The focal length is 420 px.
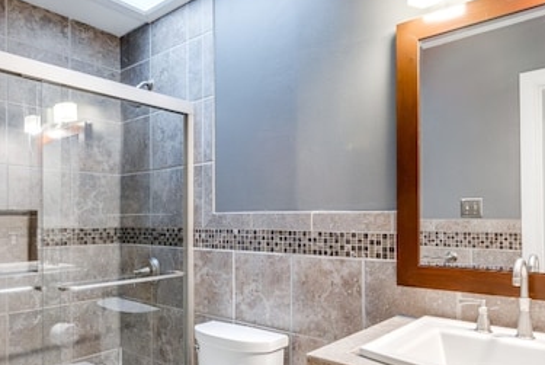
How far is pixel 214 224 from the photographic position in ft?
6.49

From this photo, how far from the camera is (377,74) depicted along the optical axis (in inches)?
59.7

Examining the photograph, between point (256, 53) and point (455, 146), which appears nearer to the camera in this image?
point (455, 146)

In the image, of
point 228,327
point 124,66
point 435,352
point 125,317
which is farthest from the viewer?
point 124,66

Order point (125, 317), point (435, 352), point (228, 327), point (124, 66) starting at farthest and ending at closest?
1. point (124, 66)
2. point (125, 317)
3. point (228, 327)
4. point (435, 352)

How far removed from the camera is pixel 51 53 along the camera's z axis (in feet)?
7.43

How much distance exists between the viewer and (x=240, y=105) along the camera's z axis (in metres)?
1.93

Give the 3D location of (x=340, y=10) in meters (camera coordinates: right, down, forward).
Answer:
(0.25, -0.63, 1.63)

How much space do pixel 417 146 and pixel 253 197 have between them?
2.41ft

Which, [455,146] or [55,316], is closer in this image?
[455,146]

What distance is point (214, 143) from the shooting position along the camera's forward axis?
79.6 inches

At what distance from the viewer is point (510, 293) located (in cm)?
120

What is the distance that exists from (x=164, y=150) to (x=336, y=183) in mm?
972

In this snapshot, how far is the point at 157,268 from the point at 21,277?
24.5 inches

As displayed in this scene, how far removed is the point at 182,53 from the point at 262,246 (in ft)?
3.73

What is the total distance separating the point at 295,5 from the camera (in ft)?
5.84

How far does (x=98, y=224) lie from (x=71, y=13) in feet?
3.89

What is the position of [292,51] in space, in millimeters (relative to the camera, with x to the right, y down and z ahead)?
(79, -530, 1770)

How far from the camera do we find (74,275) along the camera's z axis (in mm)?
1925

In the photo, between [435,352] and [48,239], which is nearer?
[435,352]

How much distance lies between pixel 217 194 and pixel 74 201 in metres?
0.69

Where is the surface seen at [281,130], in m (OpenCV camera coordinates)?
(0.03, -0.21, 1.77)

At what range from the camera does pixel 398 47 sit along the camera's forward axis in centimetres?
146
